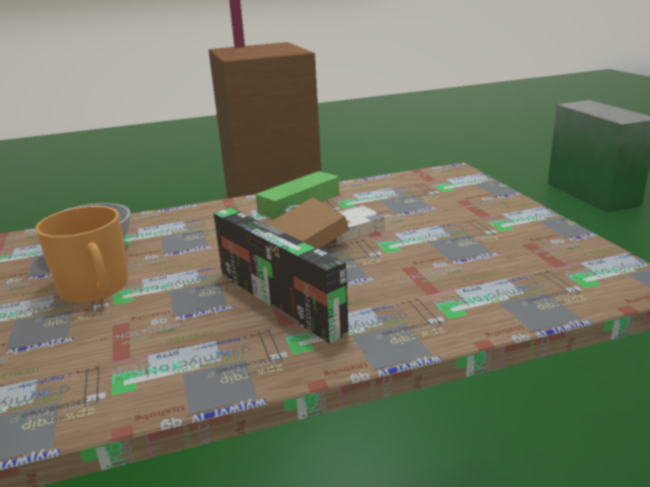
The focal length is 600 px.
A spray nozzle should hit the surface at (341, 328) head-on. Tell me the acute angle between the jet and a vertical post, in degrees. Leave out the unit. 90
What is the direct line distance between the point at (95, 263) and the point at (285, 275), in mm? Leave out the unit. 215
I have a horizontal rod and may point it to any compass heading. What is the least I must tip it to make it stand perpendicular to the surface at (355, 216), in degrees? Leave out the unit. 90
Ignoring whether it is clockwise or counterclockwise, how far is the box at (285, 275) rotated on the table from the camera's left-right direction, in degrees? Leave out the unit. 50
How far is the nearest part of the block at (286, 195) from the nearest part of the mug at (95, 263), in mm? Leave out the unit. 235
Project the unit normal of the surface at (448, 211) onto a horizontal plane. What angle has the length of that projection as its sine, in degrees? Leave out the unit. 0
